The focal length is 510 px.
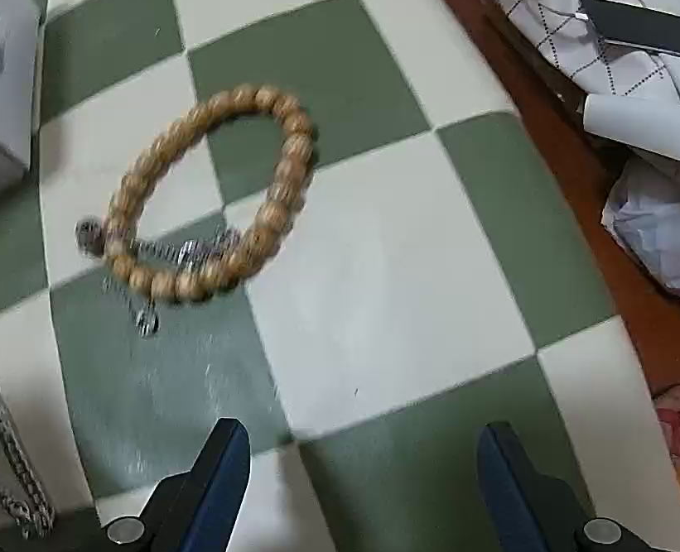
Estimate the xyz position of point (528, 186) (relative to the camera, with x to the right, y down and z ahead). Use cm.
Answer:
(6.1, -3.0, 15.8)

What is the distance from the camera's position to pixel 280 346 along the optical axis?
15.4cm

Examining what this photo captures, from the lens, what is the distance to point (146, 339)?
161mm

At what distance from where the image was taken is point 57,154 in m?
0.191

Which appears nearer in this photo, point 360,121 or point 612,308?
point 612,308

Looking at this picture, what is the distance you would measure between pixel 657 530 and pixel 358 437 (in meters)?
0.101

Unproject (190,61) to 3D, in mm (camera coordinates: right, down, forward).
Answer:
(-63, -89, 193)

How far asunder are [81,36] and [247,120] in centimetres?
12.0

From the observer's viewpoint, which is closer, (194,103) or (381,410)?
(381,410)

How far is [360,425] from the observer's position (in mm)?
144

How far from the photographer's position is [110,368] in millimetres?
160

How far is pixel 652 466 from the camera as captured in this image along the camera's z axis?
0.128 m

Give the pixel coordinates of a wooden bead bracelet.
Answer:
[217,190]

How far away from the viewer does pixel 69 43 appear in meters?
0.212

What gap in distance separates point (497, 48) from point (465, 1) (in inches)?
4.67

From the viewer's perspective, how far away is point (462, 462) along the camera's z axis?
0.450ft

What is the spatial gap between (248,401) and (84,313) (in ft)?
0.233

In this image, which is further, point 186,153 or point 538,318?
point 186,153
